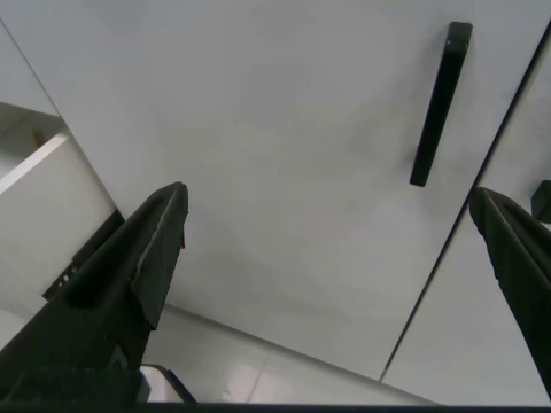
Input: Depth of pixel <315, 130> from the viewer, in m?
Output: 0.28 metres
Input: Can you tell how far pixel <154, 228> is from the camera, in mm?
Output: 102 millimetres
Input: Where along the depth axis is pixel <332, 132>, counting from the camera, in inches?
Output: 11 inches
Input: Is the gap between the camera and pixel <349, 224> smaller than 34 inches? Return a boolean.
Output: true
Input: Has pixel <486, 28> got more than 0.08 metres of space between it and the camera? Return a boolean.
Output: true
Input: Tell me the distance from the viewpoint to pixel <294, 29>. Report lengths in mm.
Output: 229 millimetres
